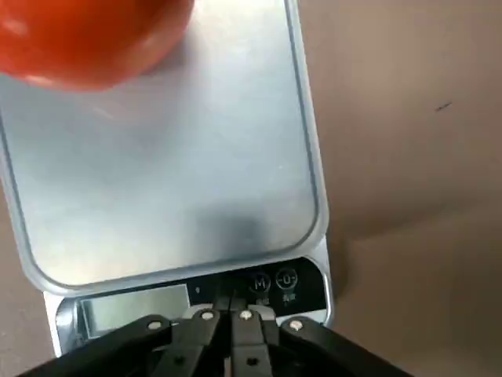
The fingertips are 1.1 inches off the work surface.
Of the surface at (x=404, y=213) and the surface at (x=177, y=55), the surface at (x=177, y=55) is higher.
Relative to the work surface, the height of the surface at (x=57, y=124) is 1.5 inches.
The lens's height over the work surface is 7.1 inches.
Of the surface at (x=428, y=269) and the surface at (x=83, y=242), the surface at (x=83, y=242) is higher.
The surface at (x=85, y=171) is 1.5 inches above the work surface.
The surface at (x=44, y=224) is 1.5 inches above the work surface.
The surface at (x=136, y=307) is 0.8 inches above the work surface.
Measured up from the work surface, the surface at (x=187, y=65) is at 1.4 inches.
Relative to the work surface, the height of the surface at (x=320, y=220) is 1.5 inches.
